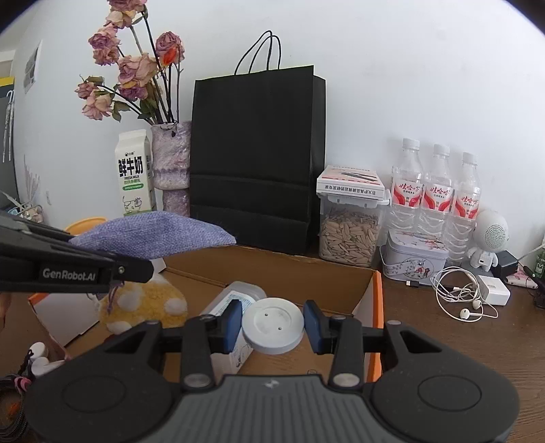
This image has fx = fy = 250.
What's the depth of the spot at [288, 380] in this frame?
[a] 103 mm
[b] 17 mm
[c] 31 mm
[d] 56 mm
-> d
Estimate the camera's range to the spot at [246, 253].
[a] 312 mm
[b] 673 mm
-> a
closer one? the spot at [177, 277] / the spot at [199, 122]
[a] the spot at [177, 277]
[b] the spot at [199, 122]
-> a
